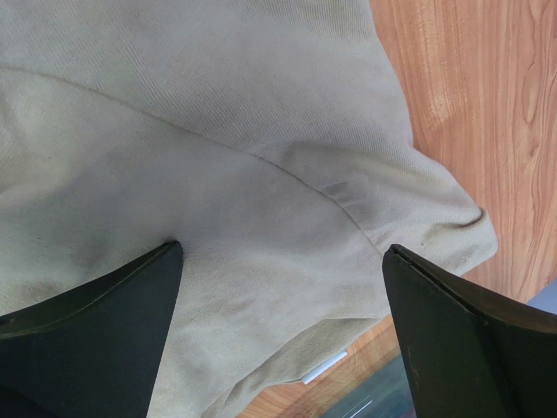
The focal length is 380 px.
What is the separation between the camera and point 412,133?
18.6 cm

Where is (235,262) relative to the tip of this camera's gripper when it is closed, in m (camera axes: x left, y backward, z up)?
(0.020, -0.018, -0.007)

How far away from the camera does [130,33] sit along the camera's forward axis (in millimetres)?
105

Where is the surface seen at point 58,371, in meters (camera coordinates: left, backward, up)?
(0.042, -0.070, -0.031)

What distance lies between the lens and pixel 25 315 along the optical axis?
7.8 centimetres

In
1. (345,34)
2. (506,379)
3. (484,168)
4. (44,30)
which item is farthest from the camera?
(484,168)

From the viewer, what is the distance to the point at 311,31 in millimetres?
129

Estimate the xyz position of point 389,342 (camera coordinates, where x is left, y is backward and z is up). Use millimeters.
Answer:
(-91, -306, -109)

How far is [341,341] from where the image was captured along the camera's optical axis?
224 mm

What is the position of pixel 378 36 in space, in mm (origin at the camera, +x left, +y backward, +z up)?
(-40, -147, 68)

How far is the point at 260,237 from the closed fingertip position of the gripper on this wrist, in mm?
19

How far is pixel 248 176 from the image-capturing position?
149mm

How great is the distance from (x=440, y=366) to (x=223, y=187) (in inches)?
3.73

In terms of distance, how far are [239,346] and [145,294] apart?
0.326ft

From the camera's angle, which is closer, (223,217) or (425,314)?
(425,314)

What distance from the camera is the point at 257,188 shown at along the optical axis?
154 millimetres

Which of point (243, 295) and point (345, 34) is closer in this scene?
point (345, 34)

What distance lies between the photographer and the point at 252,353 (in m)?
0.206

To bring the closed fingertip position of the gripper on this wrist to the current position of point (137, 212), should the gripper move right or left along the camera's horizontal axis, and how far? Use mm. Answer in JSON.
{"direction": "left", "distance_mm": 52}

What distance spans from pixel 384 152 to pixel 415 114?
0.096 ft

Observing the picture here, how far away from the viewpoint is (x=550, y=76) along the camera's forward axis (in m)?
0.219

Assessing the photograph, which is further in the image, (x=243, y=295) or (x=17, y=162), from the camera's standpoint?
(x=243, y=295)

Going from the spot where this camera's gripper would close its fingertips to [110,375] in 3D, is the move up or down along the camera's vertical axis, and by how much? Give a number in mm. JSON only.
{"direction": "down", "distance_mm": 24}

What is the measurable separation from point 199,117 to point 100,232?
53 mm

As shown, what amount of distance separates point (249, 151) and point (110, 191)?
0.051m

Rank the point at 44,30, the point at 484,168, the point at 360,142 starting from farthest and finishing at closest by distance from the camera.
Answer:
the point at 484,168
the point at 360,142
the point at 44,30
